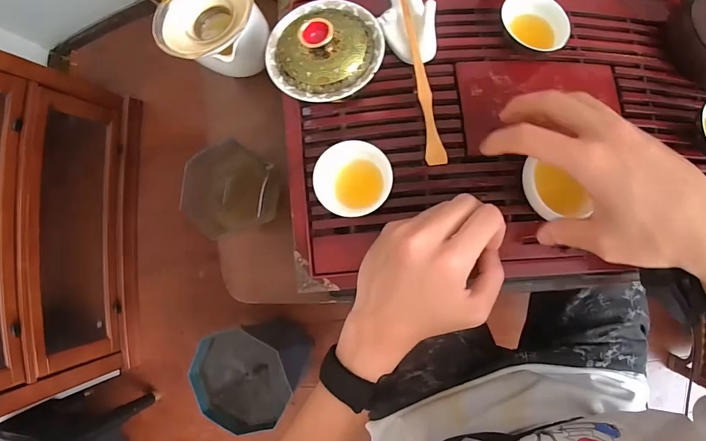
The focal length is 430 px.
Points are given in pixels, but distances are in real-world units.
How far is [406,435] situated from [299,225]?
0.918 feet

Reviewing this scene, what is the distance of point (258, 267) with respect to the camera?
1.327 ft

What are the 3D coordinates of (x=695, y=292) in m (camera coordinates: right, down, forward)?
(0.226, 0.034, 0.216)

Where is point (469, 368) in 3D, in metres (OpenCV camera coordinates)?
(0.145, 0.178, 0.496)

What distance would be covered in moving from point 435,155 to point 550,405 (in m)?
0.291

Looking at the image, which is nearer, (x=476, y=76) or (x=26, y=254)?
(x=476, y=76)

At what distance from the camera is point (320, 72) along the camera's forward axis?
28.4 cm

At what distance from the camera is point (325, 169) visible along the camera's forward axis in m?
0.305

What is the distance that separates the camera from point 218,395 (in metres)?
0.842

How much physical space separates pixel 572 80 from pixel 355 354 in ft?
0.950

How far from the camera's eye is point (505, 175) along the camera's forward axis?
33.1cm

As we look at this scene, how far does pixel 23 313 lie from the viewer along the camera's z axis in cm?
75.3

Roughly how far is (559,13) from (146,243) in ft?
3.917

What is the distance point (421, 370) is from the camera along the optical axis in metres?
0.480

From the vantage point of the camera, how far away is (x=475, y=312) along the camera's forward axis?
11.38 inches

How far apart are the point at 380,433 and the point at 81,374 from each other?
894 millimetres

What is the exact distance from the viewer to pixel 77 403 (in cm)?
117.7

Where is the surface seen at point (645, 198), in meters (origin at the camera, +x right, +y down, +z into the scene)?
(0.156, -0.019, 0.195)

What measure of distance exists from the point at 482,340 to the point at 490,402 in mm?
113
